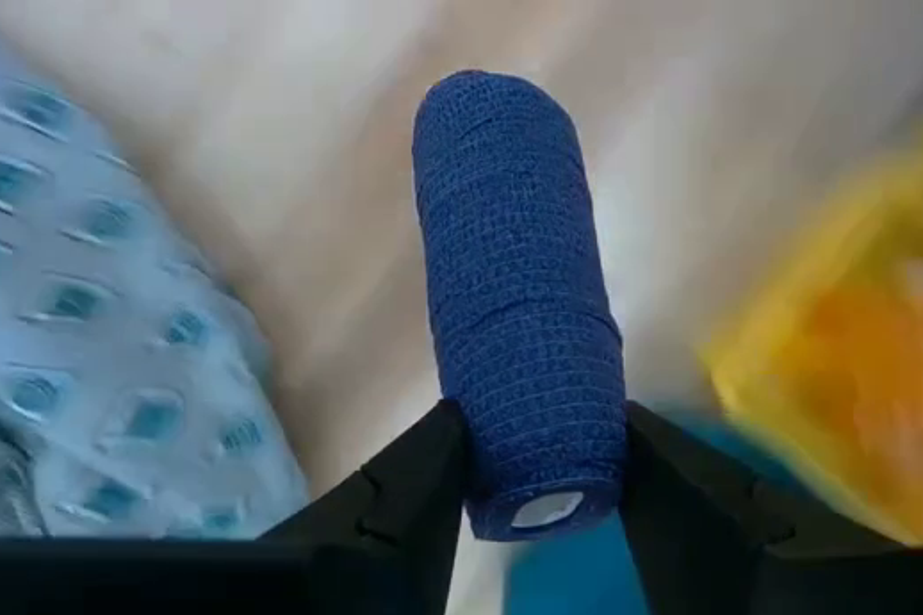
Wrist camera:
Test: the blue roll located at (x=524, y=328) width greater than 5.5cm?
No.
what is distance of the blue roll located at (x=524, y=328) to the camera
(in cm)
10.4cm.
